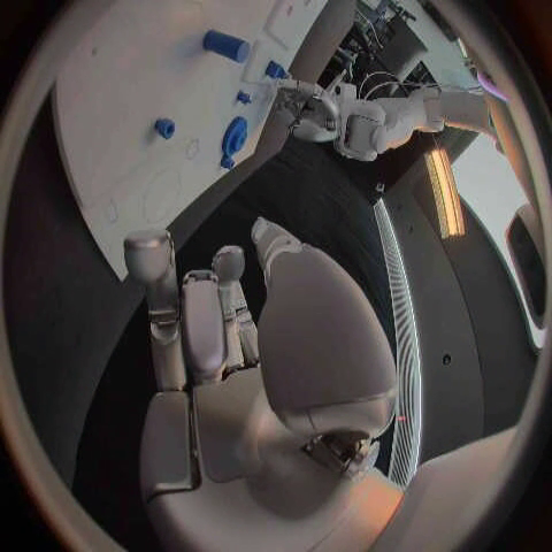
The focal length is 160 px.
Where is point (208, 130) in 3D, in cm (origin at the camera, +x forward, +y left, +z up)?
(16.1, 8.3, 15.5)

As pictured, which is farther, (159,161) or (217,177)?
(217,177)

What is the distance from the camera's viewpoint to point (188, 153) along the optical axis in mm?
155

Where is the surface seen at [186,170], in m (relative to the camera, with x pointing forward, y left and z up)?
(0.174, 0.115, 0.115)

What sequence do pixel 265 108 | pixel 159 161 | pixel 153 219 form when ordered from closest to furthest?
pixel 159 161
pixel 153 219
pixel 265 108

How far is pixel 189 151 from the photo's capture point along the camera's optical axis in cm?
15.4

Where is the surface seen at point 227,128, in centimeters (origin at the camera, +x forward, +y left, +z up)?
(19.4, 6.9, 18.4)

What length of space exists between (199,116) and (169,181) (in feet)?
0.236

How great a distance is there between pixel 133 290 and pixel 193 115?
232 mm

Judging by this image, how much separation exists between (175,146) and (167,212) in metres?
0.082

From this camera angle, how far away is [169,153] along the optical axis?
0.415 ft

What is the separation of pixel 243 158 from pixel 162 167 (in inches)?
10.15

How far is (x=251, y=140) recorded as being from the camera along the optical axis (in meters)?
0.313

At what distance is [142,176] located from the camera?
0.355 feet

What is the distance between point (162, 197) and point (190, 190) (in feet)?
0.202

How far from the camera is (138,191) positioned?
114mm

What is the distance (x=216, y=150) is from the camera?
0.686 feet

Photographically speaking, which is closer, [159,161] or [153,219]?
[159,161]

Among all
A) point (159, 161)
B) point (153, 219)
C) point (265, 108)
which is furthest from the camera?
point (265, 108)

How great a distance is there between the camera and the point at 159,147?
108mm

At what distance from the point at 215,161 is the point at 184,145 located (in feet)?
0.317

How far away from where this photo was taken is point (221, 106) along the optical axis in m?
0.149
